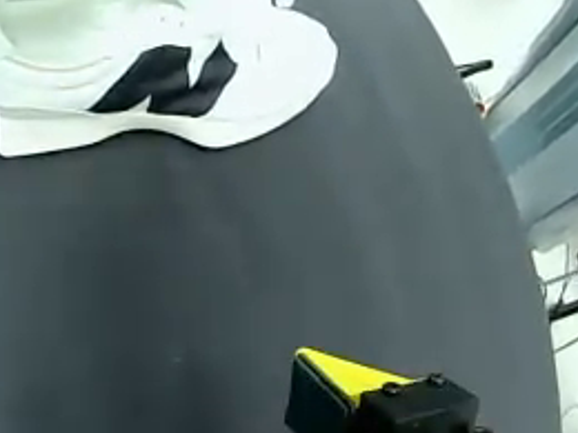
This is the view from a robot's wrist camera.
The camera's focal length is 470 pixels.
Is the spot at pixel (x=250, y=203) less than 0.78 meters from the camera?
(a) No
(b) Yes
b
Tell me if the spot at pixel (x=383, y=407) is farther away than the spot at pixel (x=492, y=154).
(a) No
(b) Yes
a
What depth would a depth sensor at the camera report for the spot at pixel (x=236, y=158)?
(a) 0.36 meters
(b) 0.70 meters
a
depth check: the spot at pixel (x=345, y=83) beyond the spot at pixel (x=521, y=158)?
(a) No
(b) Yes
a
